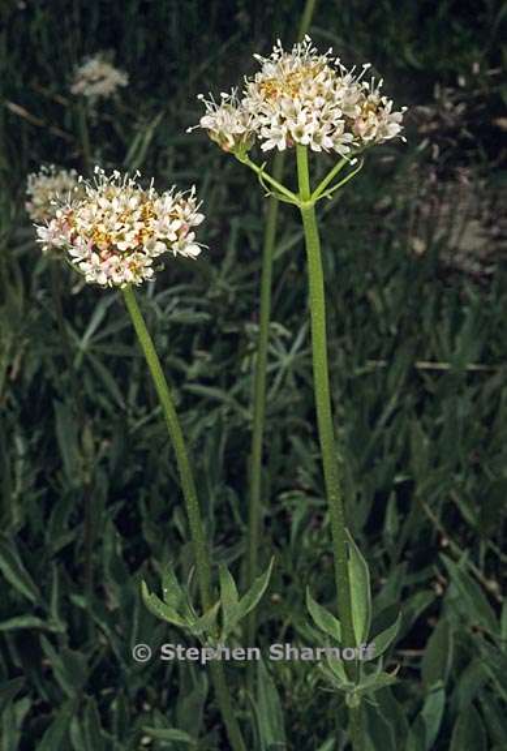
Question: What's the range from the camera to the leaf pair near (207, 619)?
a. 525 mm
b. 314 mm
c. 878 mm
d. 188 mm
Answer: a

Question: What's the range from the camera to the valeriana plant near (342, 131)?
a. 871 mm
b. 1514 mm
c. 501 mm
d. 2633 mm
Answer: c

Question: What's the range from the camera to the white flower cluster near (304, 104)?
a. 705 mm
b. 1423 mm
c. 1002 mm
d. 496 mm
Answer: d

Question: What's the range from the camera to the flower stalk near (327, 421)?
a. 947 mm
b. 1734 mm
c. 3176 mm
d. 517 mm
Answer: d

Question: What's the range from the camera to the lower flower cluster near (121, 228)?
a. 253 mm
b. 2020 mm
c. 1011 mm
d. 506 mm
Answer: d

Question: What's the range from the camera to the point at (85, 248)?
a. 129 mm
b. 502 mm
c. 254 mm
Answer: b

